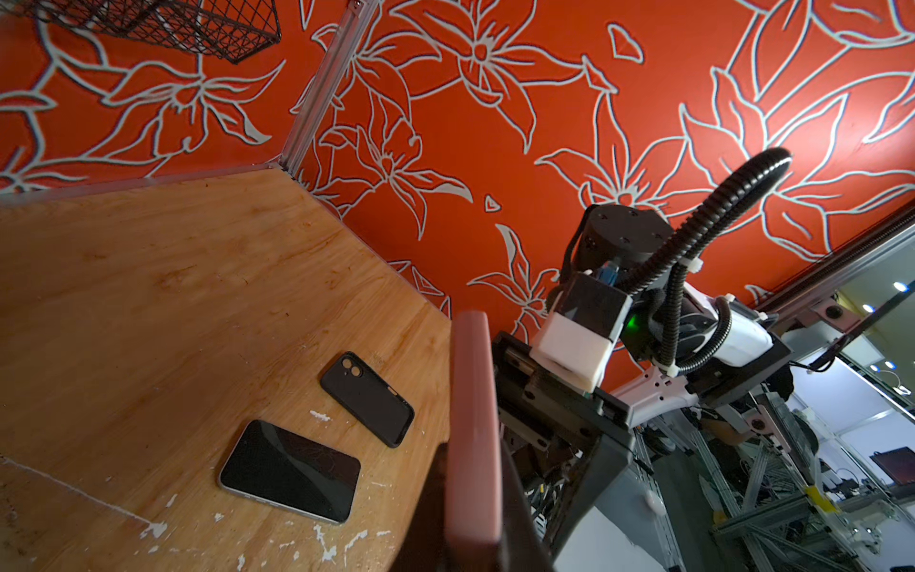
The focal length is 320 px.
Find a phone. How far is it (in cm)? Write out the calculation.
Position in the image: (281, 469)
Opposite edges: (232, 450), (354, 496)
Apparent size = sqrt((354 - 232)^2 + (496 - 450)^2) = 130 px
Actual size: about 14.7 cm
Distance from the camera = focal length * actual size / apparent size = 320 * 14.7 / 130 = 36.2 cm
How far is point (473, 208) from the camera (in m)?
0.755
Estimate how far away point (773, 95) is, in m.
0.562
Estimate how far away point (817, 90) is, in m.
0.547
